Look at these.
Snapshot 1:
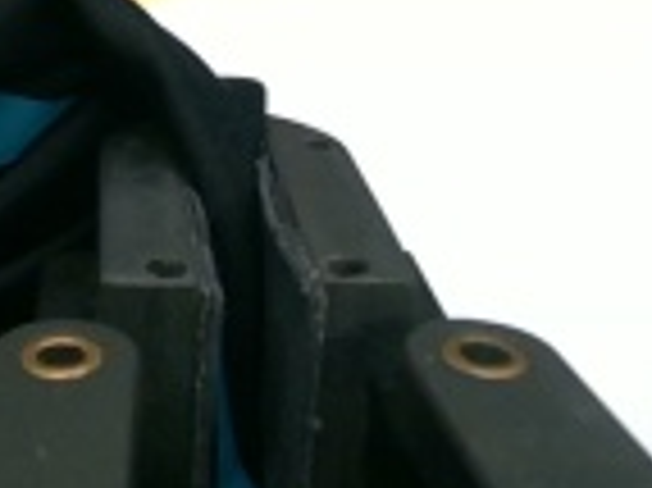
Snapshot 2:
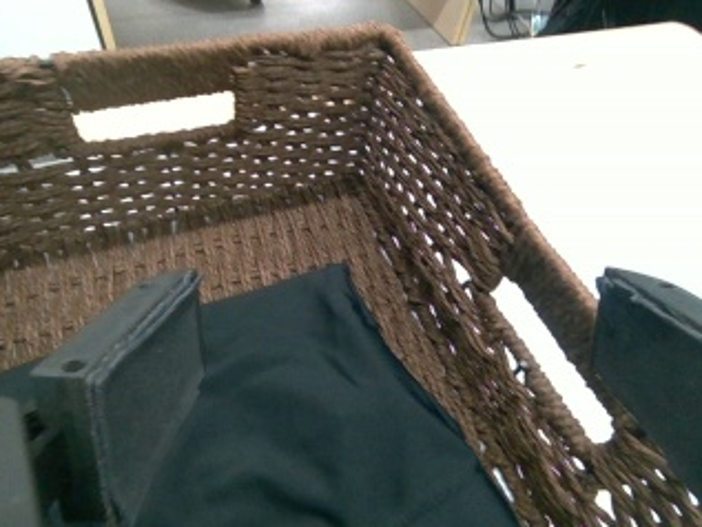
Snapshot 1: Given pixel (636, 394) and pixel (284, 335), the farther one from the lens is pixel (636, 394).
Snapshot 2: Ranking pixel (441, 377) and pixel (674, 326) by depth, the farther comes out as pixel (441, 377).
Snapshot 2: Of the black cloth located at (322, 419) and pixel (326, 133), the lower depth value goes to the black cloth located at (322, 419).
